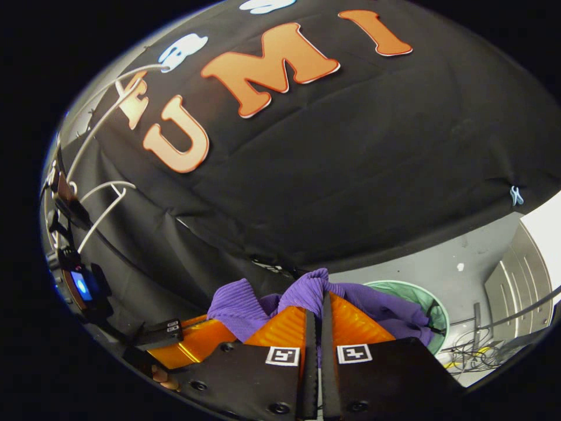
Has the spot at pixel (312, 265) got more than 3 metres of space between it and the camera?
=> no
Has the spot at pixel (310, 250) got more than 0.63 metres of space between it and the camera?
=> yes
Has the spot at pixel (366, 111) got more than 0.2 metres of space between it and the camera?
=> yes
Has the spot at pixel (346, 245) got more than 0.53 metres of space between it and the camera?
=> yes
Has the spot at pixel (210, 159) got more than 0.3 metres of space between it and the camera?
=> yes
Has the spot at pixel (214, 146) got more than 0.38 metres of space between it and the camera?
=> yes
